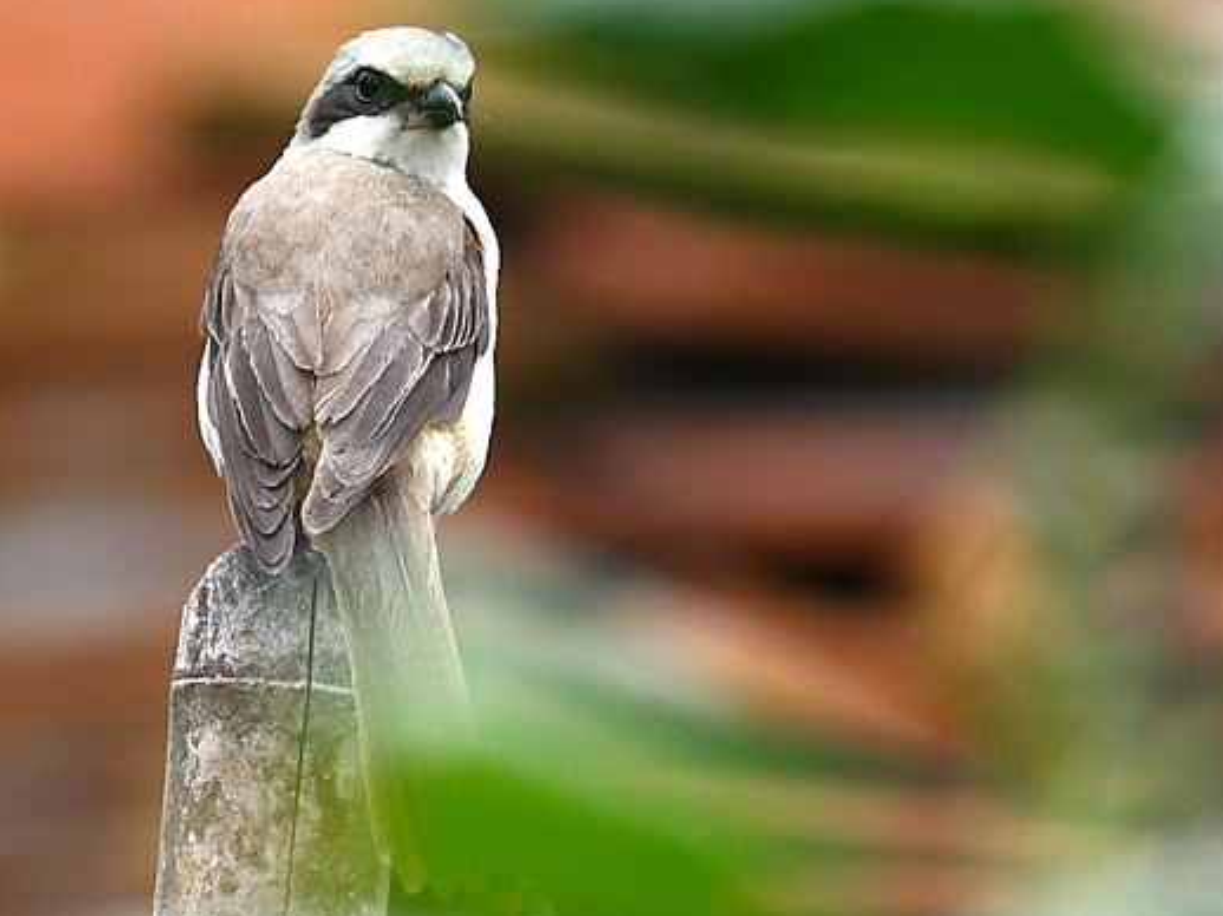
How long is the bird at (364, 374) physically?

17.0 centimetres

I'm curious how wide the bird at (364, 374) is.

5.9 centimetres

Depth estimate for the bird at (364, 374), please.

88.4 centimetres

